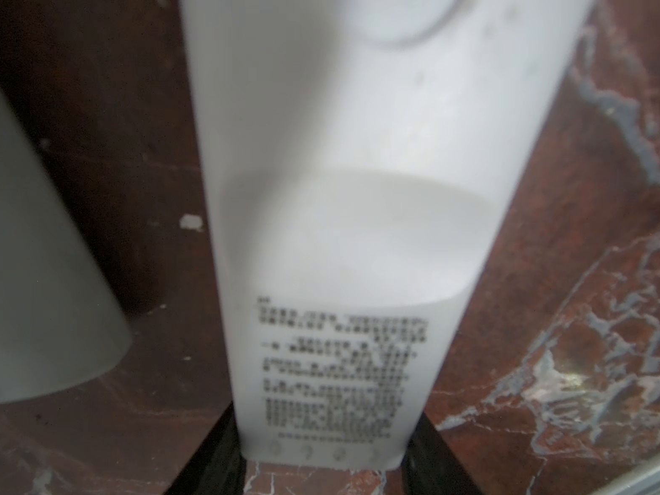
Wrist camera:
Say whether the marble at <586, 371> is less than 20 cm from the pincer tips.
yes
